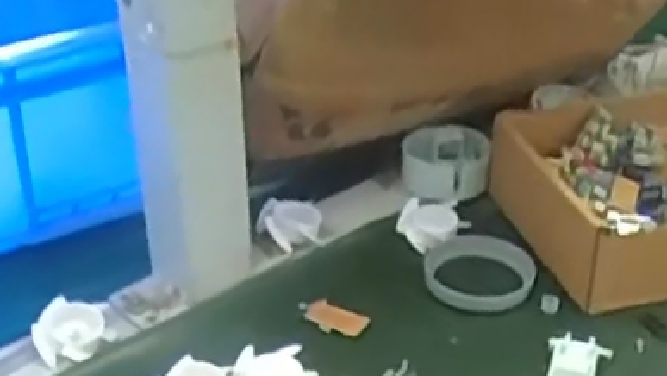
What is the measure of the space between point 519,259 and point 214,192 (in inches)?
7.01

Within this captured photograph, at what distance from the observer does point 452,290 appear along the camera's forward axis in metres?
0.57

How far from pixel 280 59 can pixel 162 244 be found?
11.4 centimetres

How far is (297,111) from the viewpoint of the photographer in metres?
0.59

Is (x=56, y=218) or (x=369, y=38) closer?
(x=369, y=38)

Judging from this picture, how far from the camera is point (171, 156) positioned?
0.53m

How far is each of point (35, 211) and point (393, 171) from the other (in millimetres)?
223

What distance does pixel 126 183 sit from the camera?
613 millimetres

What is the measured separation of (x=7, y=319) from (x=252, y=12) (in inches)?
9.27

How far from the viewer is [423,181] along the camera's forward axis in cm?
66.1

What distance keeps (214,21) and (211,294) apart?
15.2cm

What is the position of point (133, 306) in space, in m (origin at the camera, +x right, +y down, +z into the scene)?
(-0.105, 0.062, 0.559)

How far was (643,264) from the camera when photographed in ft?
1.88

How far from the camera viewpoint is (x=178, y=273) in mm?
563

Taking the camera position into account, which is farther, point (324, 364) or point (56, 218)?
point (56, 218)

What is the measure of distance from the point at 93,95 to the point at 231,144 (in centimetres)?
9.1

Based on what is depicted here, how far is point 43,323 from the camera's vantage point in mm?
526

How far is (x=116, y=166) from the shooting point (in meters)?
0.61

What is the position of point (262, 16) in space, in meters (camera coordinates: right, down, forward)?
(-0.035, -0.085, 0.537)

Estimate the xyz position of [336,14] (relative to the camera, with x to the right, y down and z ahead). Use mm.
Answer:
(1, -84, 525)
